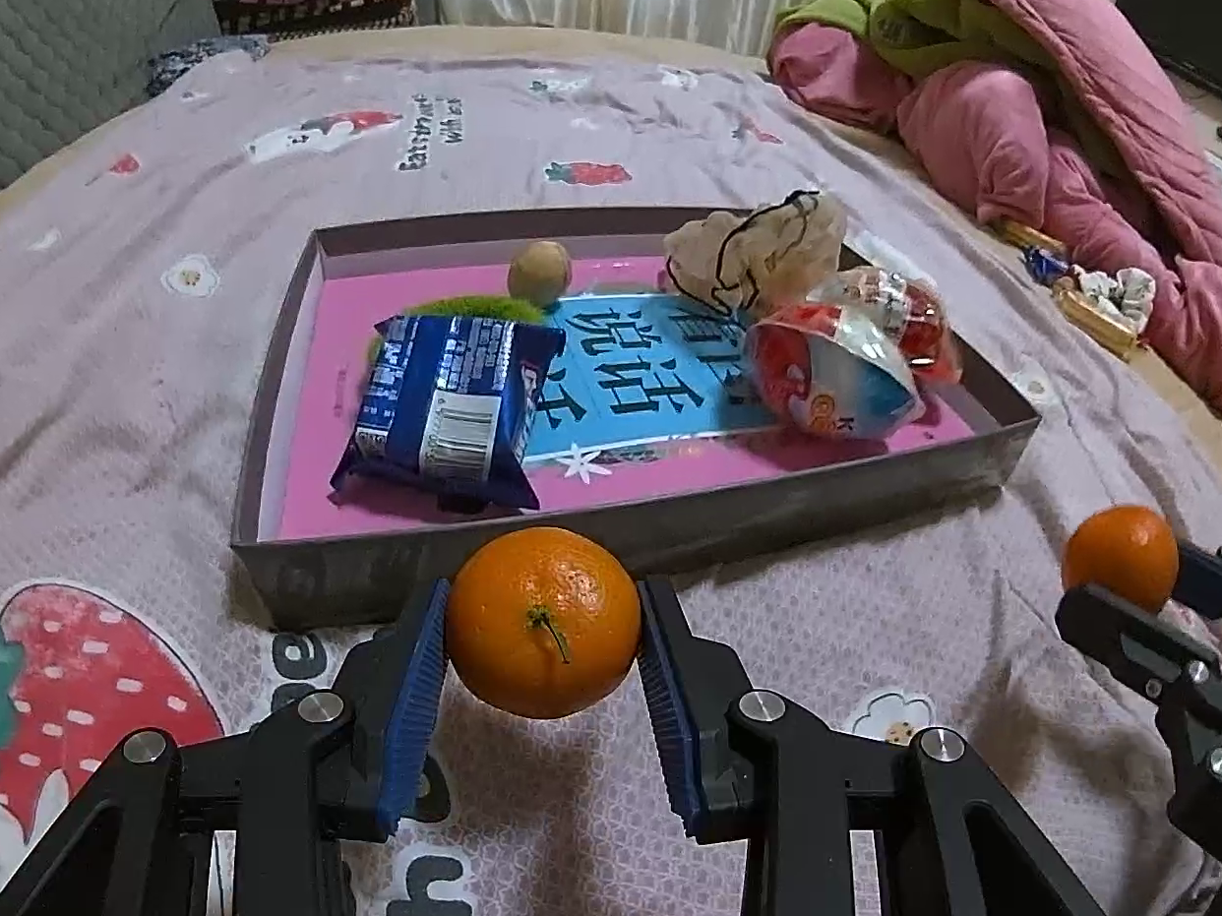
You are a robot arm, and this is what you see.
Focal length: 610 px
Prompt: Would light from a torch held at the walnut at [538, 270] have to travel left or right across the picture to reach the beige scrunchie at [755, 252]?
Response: right

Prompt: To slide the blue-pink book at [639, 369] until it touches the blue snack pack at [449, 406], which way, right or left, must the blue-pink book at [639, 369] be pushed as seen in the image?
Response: left

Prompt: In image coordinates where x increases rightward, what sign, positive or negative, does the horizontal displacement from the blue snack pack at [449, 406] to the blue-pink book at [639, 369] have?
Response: positive

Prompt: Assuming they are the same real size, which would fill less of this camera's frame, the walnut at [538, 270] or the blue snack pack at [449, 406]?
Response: the walnut

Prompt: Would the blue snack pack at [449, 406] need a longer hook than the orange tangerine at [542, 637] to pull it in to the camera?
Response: yes

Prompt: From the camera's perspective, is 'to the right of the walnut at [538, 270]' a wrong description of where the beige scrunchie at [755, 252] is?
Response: no

